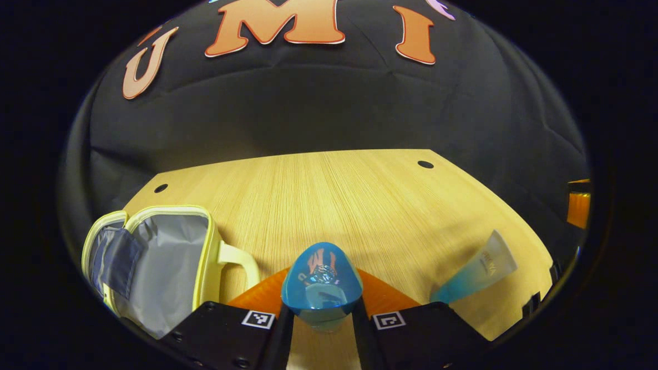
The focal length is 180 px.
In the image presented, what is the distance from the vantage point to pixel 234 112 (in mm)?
418

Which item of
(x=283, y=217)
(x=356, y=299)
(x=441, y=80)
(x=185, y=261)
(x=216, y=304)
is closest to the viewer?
(x=216, y=304)

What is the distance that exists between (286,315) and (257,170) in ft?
1.611

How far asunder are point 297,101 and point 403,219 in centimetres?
42.6

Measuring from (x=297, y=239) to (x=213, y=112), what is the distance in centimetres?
46.4

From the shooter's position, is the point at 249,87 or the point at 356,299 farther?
the point at 249,87

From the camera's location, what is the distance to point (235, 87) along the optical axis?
1.204 ft

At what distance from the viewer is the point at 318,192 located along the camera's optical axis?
0.396 meters

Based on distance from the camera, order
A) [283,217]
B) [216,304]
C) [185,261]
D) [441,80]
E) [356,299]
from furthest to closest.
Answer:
1. [441,80]
2. [283,217]
3. [185,261]
4. [356,299]
5. [216,304]

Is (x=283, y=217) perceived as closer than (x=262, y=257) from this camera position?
No

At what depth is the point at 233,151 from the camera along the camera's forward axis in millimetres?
513

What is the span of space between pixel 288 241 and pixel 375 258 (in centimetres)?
14.1

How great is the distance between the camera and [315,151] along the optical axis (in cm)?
57.0

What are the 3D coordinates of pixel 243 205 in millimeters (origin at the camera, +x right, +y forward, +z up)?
(-186, 350, -49)

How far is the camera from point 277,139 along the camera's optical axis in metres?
0.516

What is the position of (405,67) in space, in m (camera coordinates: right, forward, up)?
(0.237, 0.393, 0.413)

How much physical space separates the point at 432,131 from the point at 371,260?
0.598m

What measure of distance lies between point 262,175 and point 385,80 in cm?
47.9

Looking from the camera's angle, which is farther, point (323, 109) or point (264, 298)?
point (323, 109)

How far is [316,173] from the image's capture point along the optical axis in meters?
0.475

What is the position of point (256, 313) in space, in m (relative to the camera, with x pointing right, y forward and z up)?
(-0.035, 0.059, -0.071)

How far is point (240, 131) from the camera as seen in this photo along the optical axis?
1.531ft

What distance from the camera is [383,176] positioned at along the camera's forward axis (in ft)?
1.505
